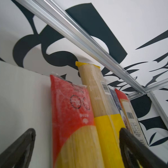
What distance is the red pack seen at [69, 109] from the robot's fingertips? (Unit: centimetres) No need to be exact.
4 centimetres
